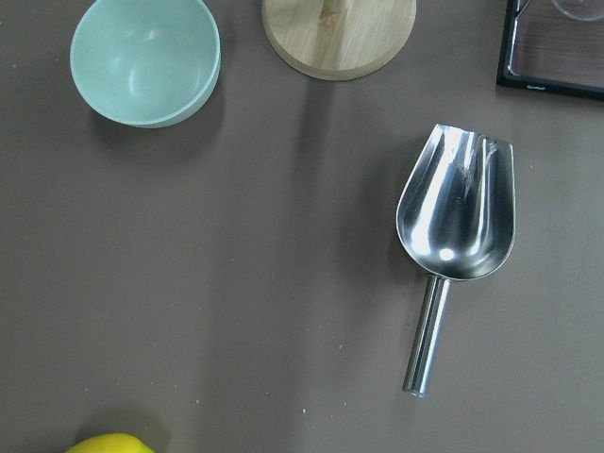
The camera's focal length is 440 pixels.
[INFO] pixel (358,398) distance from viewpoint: 38.8 centimeters
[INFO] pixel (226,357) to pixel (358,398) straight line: 12.5 centimeters
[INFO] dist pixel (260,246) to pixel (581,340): 29.7 centimeters
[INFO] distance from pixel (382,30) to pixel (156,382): 39.5 centimeters
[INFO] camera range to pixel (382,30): 42.1 centimeters
